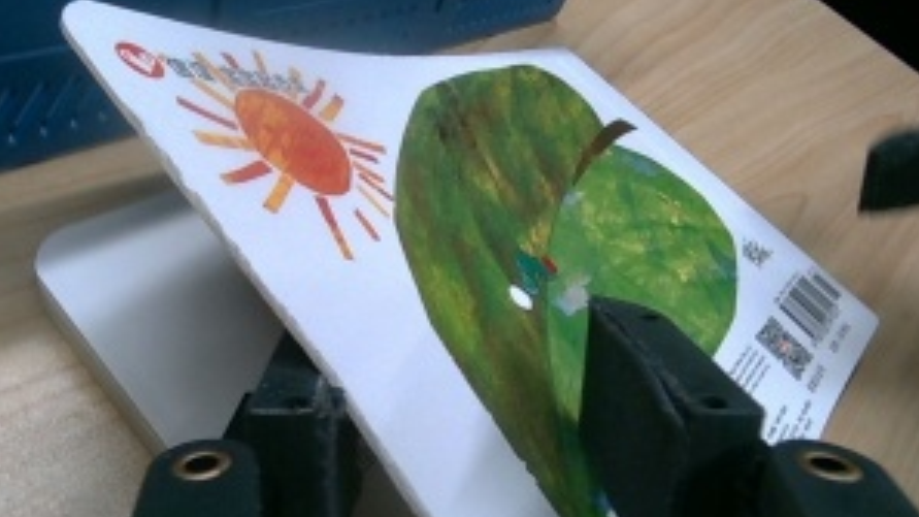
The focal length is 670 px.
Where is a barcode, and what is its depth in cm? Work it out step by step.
Location: (809, 304)
Endpoints: (792, 281), (831, 321)
Size in pixels = √((831 − 792)² + (321 − 281)²) = 56 px
Physical size ≈ 1.7 cm
Distance from the camera = focal length × physical size / size in pixels = 670 × 1.7 / 56 = 20.3 cm
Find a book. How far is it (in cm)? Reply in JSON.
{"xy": [434, 196], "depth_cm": 12.0}
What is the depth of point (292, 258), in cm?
8.6
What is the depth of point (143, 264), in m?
0.137
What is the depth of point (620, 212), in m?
0.169
